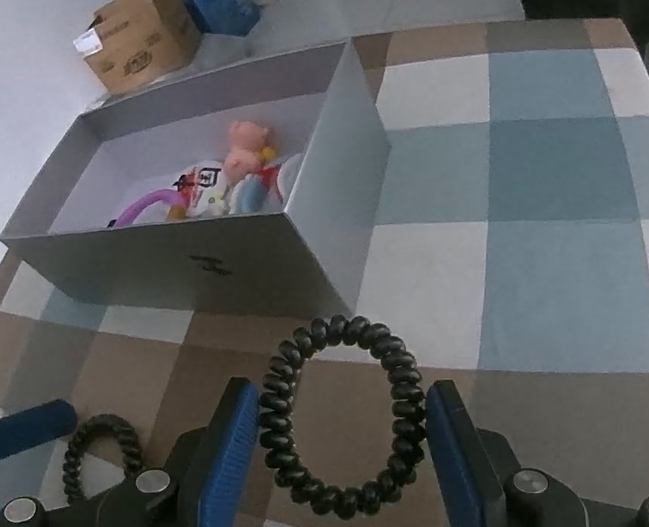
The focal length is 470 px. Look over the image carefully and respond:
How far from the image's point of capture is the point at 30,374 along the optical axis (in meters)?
0.231

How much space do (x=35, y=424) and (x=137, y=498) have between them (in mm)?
151

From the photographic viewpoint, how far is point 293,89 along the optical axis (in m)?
0.208

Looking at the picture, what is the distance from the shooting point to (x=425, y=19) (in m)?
1.078

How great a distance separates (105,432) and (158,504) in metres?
0.141

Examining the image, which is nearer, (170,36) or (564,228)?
(564,228)

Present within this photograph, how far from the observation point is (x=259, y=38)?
4.298 feet

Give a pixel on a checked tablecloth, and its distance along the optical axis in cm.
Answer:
(559,168), 18.0 cm

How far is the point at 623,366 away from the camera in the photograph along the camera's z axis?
0.419ft

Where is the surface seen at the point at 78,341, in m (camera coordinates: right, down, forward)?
(-0.136, 0.043, 0.230)

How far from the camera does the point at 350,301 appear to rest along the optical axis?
0.175m

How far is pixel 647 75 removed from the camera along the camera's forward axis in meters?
0.190

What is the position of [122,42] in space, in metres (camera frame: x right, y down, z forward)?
(-0.514, -0.558, 1.004)

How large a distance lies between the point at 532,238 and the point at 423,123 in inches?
3.55

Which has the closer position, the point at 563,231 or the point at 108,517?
the point at 108,517

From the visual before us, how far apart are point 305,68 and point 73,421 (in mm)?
200

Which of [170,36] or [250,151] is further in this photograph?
[170,36]

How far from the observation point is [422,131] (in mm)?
223
